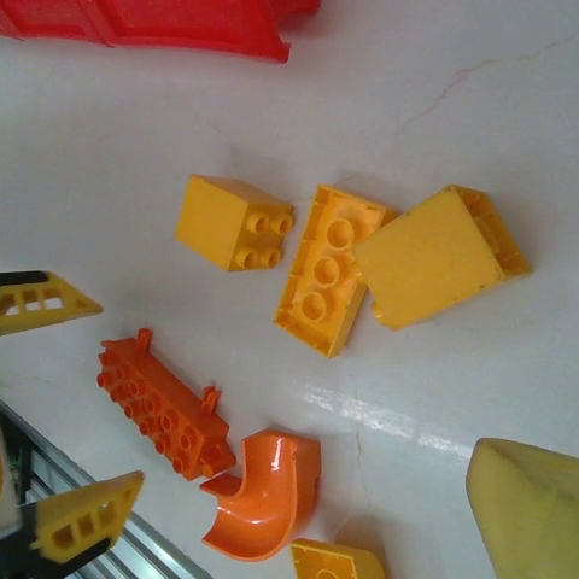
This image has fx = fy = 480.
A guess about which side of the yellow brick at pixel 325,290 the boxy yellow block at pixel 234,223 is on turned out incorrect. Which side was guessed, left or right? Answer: right
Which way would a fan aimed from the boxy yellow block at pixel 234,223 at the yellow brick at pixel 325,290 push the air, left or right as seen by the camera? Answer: right
